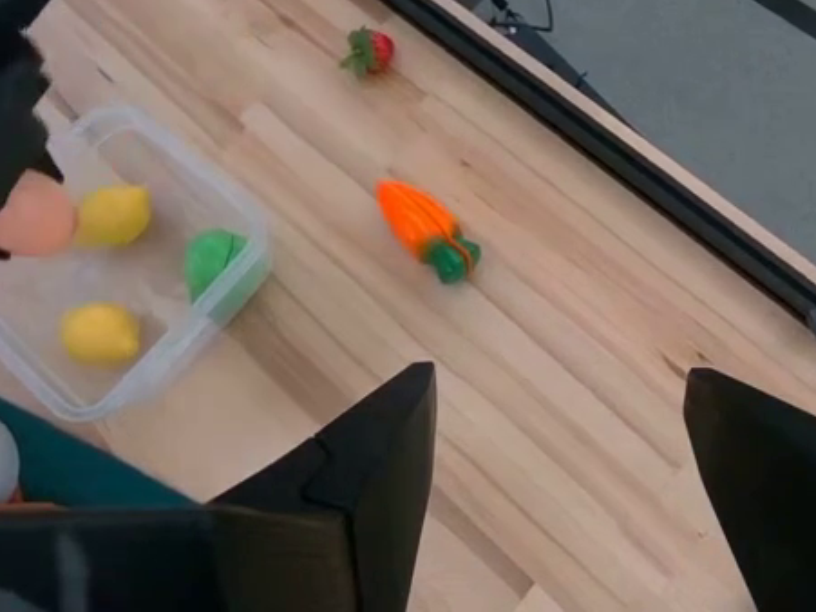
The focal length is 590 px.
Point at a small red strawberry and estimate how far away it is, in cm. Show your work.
Location: (371, 47)
Edge pixels: (361, 77), (374, 32)
Span in the image = √((374 − 361)² + (77 − 32)²) = 47 px
True span ≈ 3.6 cm
Distance = focal length × true span / span in the image = 590 × 3.6 / 47 = 45.2 cm
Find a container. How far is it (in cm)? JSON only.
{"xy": [9, 297], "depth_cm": 44.1}
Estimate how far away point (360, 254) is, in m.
0.44
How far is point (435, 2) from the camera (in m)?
0.48
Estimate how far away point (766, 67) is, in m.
1.39
